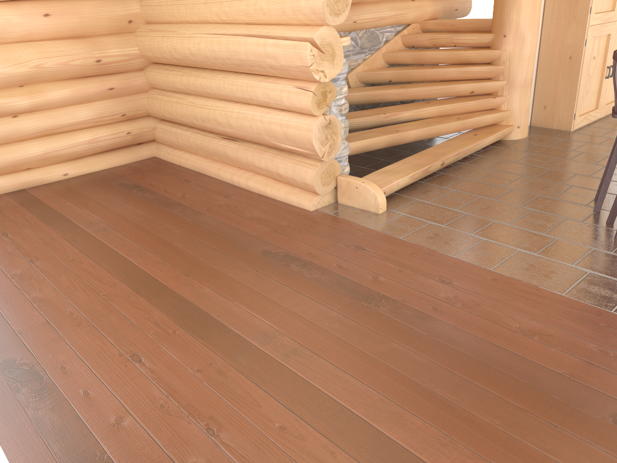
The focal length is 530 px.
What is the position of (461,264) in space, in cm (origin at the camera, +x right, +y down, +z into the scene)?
(113, 24, 394)

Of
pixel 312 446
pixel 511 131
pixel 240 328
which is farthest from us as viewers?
pixel 511 131

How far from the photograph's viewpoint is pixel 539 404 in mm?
2604

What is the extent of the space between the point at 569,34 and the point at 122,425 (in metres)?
6.89

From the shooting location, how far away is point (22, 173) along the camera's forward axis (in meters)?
6.12

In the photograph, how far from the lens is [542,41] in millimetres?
7076

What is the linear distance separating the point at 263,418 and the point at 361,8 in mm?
5366

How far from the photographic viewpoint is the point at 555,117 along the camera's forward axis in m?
7.27

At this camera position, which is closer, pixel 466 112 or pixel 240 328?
pixel 240 328

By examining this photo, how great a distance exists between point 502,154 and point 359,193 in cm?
238

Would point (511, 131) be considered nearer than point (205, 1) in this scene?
No

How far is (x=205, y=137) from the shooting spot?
20.5ft

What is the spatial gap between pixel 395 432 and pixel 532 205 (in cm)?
314

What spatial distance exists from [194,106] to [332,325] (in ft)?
12.2

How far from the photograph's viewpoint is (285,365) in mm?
2977

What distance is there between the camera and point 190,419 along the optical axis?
2633 millimetres

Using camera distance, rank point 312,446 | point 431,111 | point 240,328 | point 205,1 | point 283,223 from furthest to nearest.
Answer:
point 431,111, point 205,1, point 283,223, point 240,328, point 312,446

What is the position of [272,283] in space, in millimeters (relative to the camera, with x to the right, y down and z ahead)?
(-261, 373, 3828)

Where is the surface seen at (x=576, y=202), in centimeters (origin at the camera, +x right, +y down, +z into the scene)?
(245, -26, 490)

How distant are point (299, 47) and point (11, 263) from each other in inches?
117

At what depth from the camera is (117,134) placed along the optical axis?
668 cm

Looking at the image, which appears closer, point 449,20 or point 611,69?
point 449,20

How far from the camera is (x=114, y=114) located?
21.8 feet
